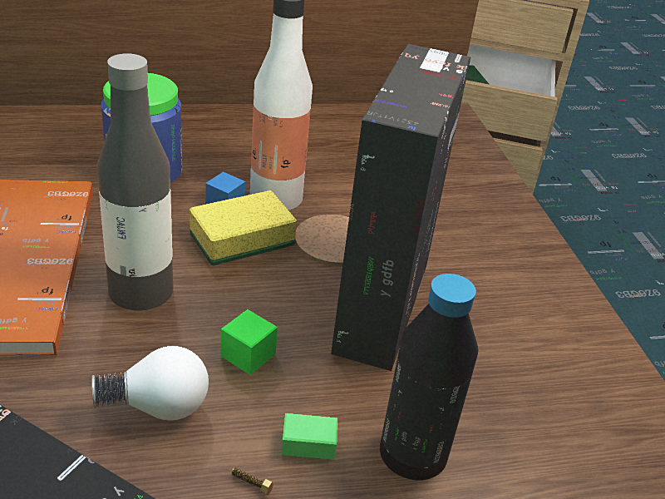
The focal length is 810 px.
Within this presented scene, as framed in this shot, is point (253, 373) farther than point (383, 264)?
Yes

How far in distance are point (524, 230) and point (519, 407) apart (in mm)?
272

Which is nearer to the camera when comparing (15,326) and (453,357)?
(453,357)

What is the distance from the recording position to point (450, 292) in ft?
1.752

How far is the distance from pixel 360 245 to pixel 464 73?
166 millimetres

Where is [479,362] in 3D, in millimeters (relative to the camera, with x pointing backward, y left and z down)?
(-729, -133, 102)

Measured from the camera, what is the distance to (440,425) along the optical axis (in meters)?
0.582

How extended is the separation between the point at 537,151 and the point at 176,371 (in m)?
1.190

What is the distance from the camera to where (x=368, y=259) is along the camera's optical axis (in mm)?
646

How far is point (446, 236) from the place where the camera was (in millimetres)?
882

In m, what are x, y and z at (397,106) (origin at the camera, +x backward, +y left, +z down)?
(-0.599, -0.049, -0.107)

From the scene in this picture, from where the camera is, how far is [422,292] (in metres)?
0.801

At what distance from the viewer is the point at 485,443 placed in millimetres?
654

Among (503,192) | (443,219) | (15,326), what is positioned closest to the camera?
(15,326)

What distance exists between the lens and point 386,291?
0.659 metres

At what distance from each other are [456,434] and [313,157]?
0.441 meters

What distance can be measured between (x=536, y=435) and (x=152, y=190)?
1.239ft

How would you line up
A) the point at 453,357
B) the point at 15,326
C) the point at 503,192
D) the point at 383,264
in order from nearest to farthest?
the point at 453,357, the point at 383,264, the point at 15,326, the point at 503,192

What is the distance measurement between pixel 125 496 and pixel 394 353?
25.3 cm

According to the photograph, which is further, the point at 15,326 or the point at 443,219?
the point at 443,219

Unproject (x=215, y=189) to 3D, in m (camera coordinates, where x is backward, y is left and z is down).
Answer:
(-0.861, 0.125, -0.064)

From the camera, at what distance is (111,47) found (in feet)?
3.494

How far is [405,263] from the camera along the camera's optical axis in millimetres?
638
